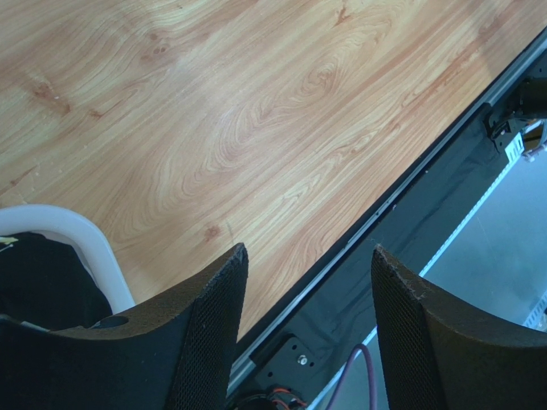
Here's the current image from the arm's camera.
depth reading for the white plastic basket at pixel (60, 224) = 0.199 m
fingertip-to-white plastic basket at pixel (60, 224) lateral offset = 0.135 m left
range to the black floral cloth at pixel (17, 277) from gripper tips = 0.139 m
